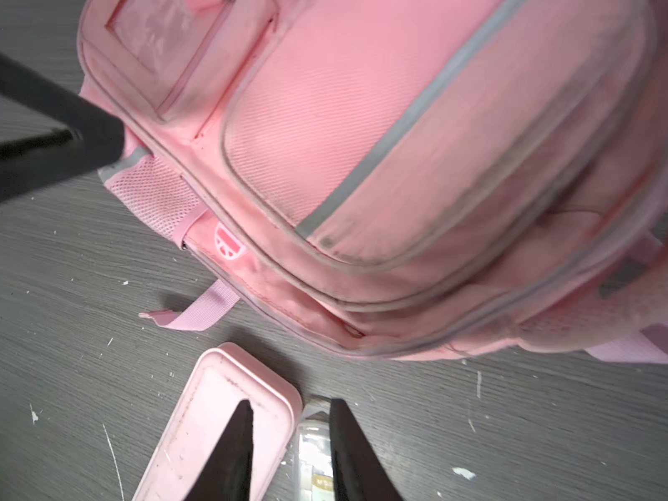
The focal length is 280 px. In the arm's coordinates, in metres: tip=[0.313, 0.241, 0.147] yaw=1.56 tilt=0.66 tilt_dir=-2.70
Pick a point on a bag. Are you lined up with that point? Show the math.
Bag: at (412, 168)
Spot straight below the gripper: (346, 341)
Offset right in the image ≈ 0.047 m
Offset up in the image ≈ 0.100 m
Image right, in the arm's axes = (cos(yaw), sin(yaw)) = (cos(1.56), sin(1.56)) = (0.011, 1.000)
Image up, in the arm's axes = (-sin(yaw), cos(yaw)) = (-1.000, 0.011)
Move = offset right × image right + offset up × image up = 0.047 × (0.011, 1.000) + 0.100 × (-1.000, 0.011) = (-0.099, 0.048) m
Target = tip + move = (0.313, 0.241) + (-0.099, 0.048) = (0.214, 0.289) m
Length of the move = √((-0.099)² + 0.048²) = 0.110 m
Lined up (within 0.02 m)? 0.110 ≥ 0.02, so no
